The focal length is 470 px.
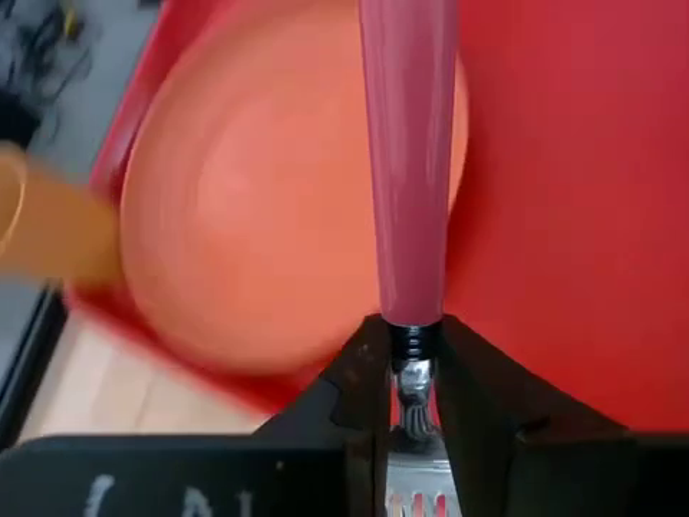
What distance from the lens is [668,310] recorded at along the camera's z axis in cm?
20.7

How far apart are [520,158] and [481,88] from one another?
2.15 inches

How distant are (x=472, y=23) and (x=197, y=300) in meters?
0.254

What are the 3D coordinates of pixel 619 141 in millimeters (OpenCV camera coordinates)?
(144, -61, 236)

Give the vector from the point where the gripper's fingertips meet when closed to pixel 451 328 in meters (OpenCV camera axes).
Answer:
(0.007, -0.005, -0.011)

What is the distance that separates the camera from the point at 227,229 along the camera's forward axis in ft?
1.128

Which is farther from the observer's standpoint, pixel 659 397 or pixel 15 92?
pixel 15 92

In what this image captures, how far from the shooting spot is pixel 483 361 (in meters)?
0.079

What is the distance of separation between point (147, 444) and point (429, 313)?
2.79 inches

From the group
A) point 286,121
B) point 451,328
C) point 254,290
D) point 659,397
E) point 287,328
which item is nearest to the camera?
point 451,328

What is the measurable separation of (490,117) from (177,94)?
0.235 metres

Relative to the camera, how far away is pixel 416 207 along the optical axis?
0.289 feet

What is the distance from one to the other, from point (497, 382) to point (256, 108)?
0.328 meters

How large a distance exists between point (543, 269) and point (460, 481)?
0.590 feet

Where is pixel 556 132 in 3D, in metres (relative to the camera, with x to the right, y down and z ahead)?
(0.118, -0.070, 0.252)

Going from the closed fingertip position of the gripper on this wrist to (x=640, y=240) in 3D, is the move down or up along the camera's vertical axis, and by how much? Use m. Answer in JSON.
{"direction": "up", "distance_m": 0.029}

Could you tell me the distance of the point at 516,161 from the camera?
0.849ft

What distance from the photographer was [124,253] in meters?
0.340

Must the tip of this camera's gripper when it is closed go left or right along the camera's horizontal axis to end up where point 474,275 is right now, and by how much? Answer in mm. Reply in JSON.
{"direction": "right", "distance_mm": 56}

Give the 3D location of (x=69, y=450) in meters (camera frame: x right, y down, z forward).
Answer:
(-0.021, 0.015, 0.036)

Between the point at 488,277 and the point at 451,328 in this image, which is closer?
the point at 451,328

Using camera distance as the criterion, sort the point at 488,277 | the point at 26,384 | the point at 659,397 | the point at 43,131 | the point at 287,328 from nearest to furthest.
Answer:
the point at 659,397 < the point at 488,277 < the point at 287,328 < the point at 26,384 < the point at 43,131

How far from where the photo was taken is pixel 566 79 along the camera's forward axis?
257mm

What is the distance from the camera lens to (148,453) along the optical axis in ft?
0.117

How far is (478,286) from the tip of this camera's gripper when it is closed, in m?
0.154

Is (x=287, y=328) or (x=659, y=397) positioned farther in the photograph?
(x=287, y=328)

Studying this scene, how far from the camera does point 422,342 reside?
0.325ft
